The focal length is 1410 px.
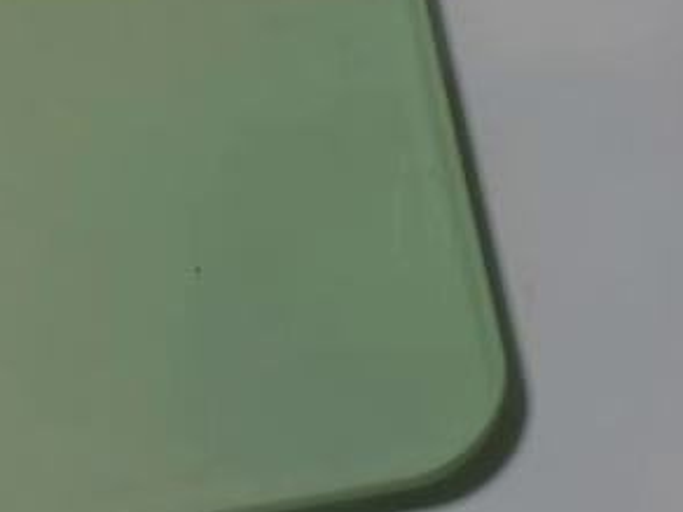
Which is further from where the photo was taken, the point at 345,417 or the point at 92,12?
the point at 92,12

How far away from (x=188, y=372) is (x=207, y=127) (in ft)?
0.296

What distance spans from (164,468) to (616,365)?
13.1 centimetres

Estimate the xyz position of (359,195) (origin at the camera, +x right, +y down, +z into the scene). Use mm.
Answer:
(5, -19, 442)

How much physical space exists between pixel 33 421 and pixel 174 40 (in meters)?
0.145

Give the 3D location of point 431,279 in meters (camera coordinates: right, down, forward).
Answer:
(0.027, 0.007, 0.422)

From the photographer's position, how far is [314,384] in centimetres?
40.7

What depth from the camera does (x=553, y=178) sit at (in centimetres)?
43.9

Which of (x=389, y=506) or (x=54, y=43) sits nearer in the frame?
(x=389, y=506)

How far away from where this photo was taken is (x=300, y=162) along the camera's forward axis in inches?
17.75

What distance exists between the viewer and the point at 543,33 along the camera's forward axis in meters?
0.472

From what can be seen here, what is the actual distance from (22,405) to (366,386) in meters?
0.100

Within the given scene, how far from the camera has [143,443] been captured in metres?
0.403

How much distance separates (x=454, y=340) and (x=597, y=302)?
0.044m

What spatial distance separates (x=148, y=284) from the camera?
432 millimetres

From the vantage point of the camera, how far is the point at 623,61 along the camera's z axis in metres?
0.462

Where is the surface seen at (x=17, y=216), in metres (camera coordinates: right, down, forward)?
(-0.102, -0.012, 0.452)

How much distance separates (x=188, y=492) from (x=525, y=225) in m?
0.129

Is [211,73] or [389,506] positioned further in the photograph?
[211,73]

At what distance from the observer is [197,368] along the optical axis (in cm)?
41.4

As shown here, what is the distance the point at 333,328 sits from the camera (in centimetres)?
41.6
